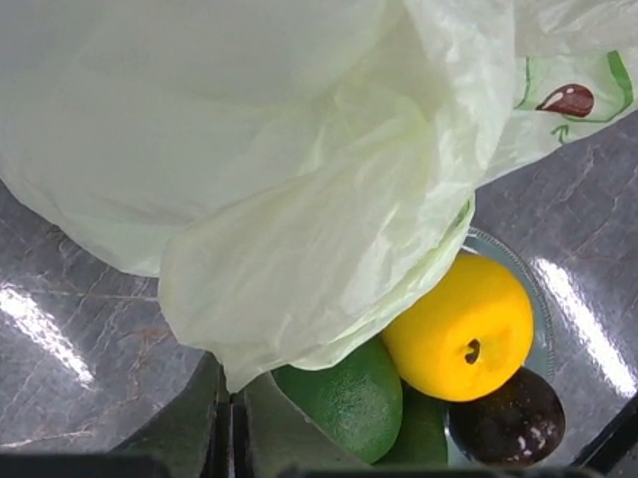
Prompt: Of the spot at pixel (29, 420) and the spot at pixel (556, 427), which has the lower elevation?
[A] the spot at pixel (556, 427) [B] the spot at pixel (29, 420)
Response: B

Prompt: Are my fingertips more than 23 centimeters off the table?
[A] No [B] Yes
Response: A

